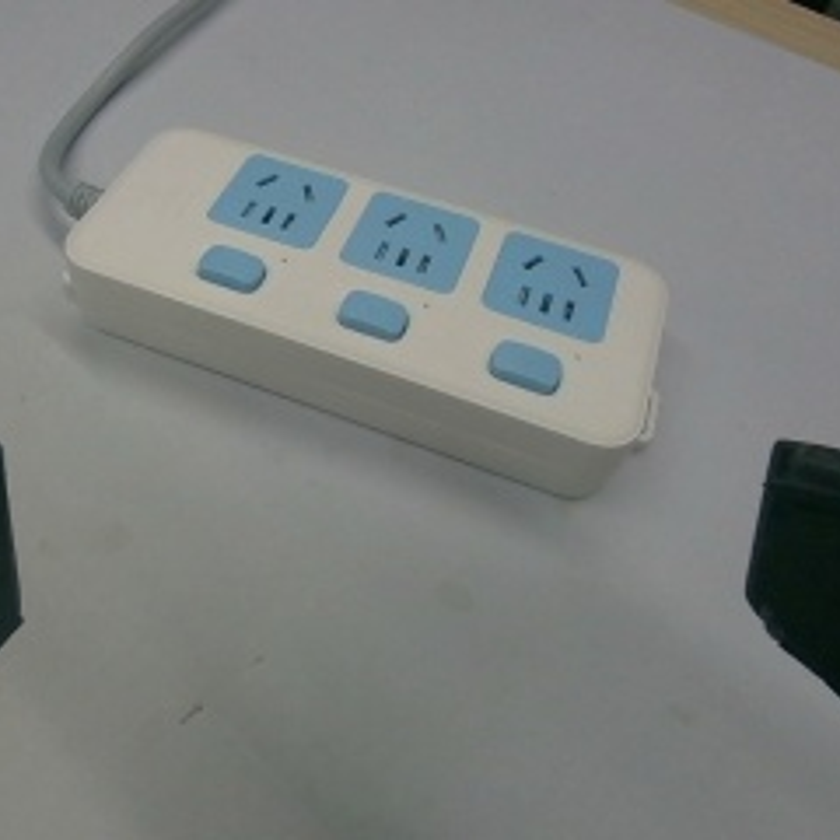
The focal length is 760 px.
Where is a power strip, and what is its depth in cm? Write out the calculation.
Pixel: (456, 327)
Edge pixels: (80, 222), (654, 394)
Size in the image = √((654 - 80)² + (394 - 222)²) = 599 px
Actual size ≈ 16.5 cm
Distance from the camera = focal length × actual size / size in the image = 760 × 16.5 / 599 = 20.9 cm
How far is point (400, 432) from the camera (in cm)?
21.3
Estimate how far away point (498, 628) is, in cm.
18.8
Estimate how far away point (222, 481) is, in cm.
20.8
